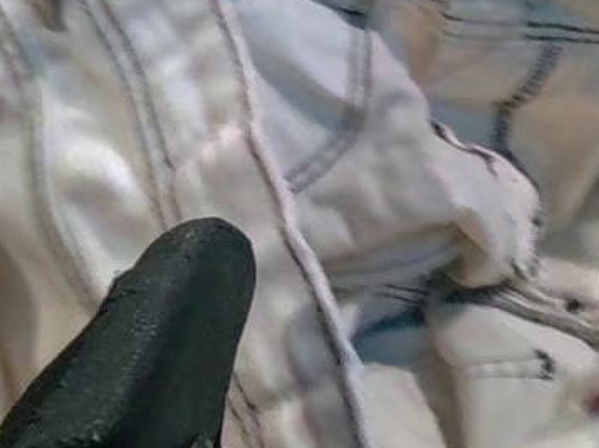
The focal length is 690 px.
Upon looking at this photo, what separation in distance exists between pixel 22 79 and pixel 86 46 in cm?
2.2

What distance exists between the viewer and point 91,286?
18.4cm

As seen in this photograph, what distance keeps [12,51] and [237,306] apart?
150 mm

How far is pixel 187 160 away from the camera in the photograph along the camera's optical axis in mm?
181

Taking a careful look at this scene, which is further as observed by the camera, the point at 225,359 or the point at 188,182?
the point at 188,182

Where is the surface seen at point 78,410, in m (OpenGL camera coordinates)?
(-0.019, -0.016, -0.062)

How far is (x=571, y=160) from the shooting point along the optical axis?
0.31 meters

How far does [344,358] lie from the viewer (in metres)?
0.14

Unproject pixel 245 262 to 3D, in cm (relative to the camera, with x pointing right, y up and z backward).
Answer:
(-0.8, -0.6, -10.4)

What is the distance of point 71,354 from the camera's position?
69 millimetres

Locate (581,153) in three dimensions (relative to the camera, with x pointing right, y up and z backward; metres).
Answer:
(0.130, 0.032, -0.304)

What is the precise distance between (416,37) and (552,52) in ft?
0.19

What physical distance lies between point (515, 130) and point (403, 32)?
71mm

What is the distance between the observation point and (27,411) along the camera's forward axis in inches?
2.50

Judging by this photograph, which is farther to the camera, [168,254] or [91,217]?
[91,217]

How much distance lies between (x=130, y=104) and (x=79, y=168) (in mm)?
22

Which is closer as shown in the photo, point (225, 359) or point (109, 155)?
point (225, 359)

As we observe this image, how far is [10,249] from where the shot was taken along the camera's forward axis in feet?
0.65

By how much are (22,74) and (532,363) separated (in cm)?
18.8

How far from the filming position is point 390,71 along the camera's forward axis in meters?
0.26

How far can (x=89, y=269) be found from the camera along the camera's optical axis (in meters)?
0.18
